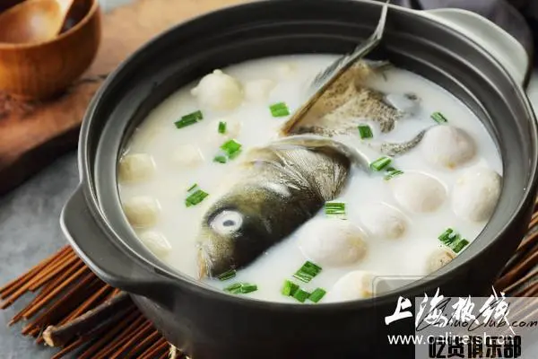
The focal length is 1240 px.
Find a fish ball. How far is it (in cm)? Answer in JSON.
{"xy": [332, 241], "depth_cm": 71.6}
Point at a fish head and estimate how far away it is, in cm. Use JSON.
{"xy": [236, 231], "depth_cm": 71.7}
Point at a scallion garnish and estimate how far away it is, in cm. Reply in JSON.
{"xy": [241, 288], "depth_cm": 70.1}
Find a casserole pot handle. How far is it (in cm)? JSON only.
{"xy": [104, 250], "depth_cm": 66.8}
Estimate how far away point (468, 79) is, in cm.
81.1
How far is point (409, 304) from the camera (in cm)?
64.7
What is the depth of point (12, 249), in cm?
87.4
